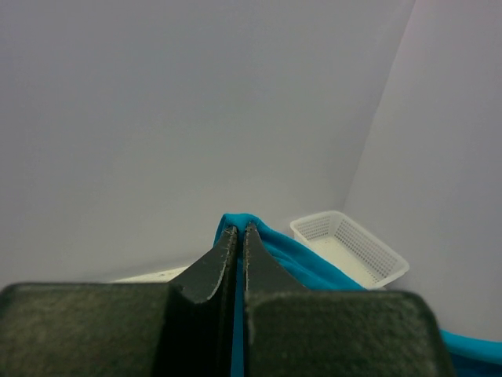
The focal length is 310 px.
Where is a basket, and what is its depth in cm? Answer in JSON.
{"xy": [349, 247], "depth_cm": 115.4}
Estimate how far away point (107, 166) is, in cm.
70.4
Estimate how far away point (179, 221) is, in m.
0.880
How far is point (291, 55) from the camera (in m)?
0.772
